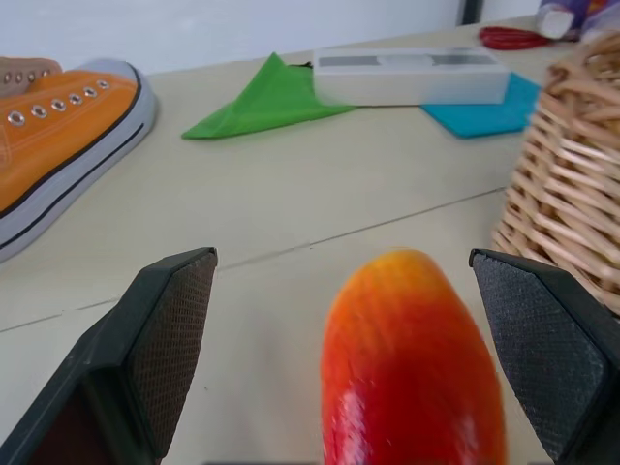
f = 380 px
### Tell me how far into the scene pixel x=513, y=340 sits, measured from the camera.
0.082 metres.

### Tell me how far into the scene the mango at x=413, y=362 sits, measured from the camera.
0.106 metres.

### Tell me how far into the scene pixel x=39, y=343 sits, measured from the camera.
0.183 metres.

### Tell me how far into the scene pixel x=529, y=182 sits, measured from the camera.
0.170 metres.

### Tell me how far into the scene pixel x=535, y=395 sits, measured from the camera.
0.074 metres.

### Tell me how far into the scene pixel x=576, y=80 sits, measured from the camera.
0.143 metres.

